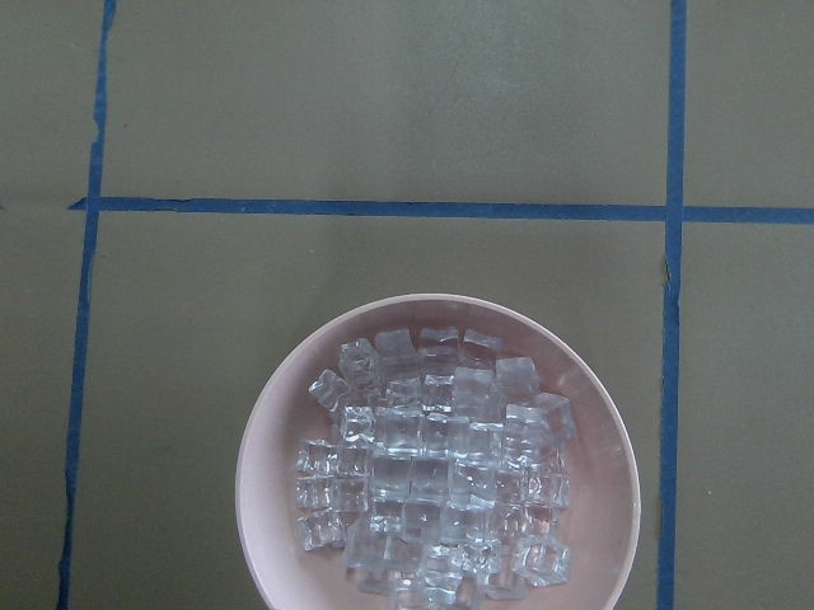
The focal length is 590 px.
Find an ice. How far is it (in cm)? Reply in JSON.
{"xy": [312, 488], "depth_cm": 35.3}
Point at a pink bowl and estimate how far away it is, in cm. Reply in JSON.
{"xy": [295, 578], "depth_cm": 32.7}
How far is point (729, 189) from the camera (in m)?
0.380
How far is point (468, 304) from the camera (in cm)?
30.0
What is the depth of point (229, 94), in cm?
42.3
